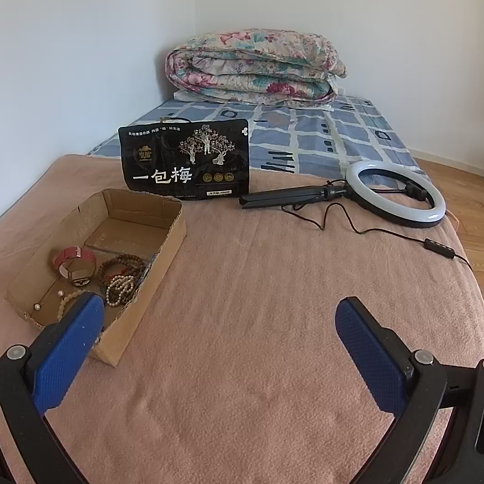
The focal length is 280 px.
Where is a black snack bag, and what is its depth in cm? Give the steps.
Position in the image: (183, 160)
Endpoints: (122, 162), (248, 158)
Size in pixels = sqrt((248 - 122)^2 + (162 - 158)^2) = 126 px
Physical size ≈ 23.4 cm
Depth = focal length * physical size / size in pixels = 280 * 23.4 / 126 = 52.0 cm
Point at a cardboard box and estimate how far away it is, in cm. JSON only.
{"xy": [114, 222], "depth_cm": 47.6}
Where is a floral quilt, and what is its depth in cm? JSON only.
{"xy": [256, 66], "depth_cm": 101.3}
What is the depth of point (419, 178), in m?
0.56
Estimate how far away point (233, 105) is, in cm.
110.5
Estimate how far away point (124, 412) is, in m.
0.23
